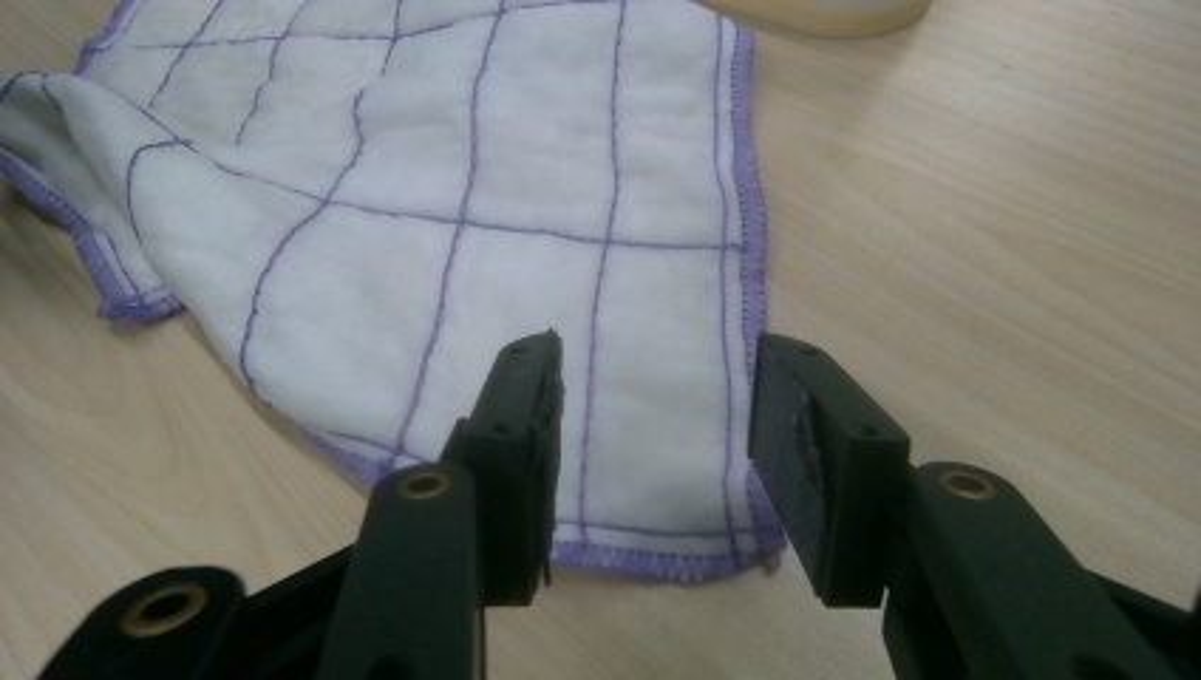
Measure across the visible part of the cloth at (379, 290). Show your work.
True span ≈ 19.5 cm
Edge pixels: (100, 290), (763, 290)
Span in the image = 763 - 100 = 663 px
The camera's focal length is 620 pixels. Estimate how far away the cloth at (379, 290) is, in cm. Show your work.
Depth = focal length * true span / span in the image = 620 * 19.5 / 663 = 18.2 cm
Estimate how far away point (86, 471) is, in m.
0.16
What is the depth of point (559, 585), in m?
0.14
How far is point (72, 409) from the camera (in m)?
0.17
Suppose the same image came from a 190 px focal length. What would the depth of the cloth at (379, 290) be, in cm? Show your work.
Depth = focal length * true span / span in the image = 190 * 19.5 / 663 = 5.6 cm
